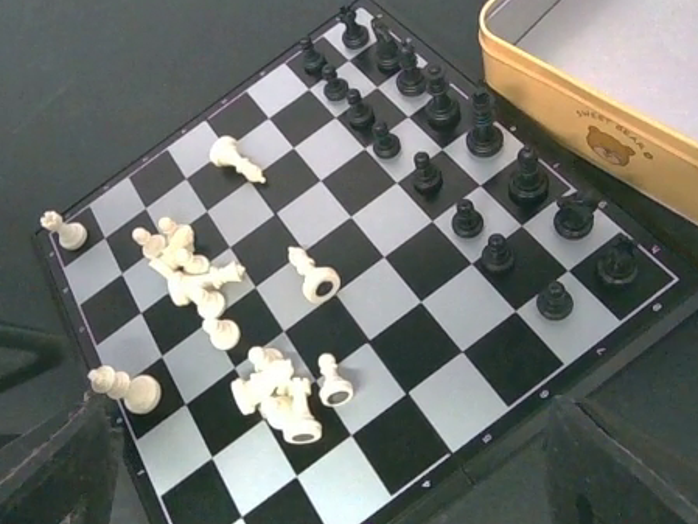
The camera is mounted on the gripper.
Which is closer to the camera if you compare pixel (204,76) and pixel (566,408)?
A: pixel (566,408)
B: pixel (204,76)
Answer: A
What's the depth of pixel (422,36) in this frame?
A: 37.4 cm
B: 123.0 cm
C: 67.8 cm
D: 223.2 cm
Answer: A
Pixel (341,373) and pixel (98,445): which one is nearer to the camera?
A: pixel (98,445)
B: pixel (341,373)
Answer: A
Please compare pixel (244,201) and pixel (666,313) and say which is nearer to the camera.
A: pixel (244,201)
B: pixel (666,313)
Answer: B
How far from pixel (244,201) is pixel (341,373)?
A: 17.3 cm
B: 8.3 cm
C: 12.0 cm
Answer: C
